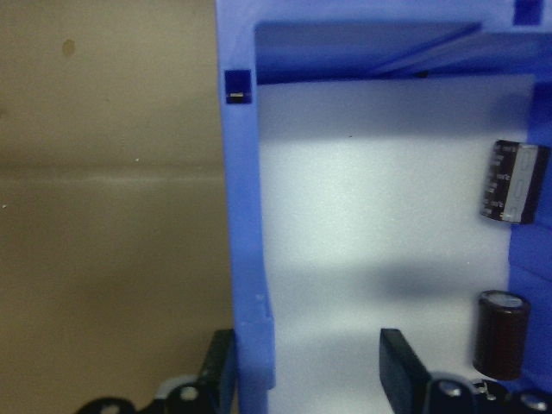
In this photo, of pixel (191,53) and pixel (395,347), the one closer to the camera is pixel (395,347).
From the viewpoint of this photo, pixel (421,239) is 262 mm away.
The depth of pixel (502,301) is 251 mm.
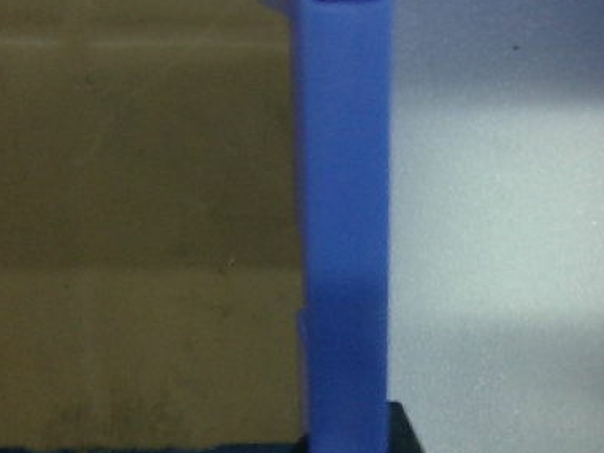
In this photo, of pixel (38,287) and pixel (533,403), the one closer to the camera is pixel (533,403).
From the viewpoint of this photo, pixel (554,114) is 202 mm away.
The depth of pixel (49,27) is 335 mm.
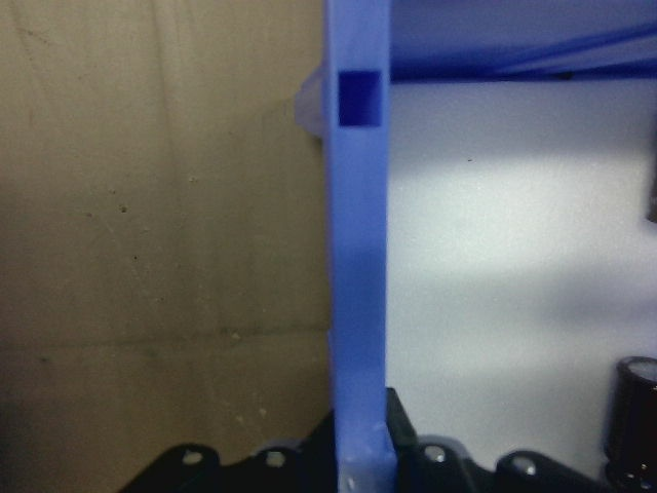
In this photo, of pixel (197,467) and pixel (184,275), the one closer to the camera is pixel (197,467).
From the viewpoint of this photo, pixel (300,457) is 112 mm away.
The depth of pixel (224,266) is 260 mm.
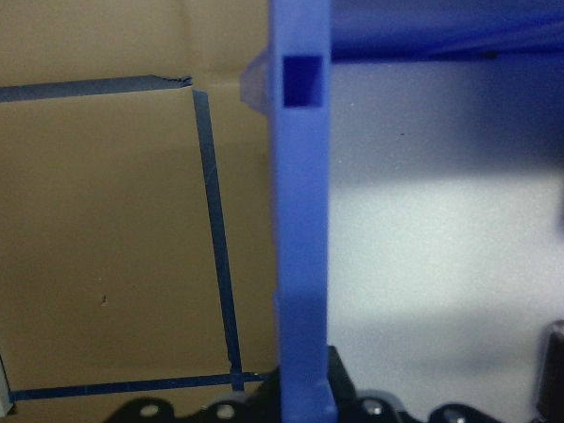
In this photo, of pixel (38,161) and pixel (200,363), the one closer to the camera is pixel (38,161).
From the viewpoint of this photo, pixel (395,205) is 212 mm away.
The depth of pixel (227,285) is 340 mm.
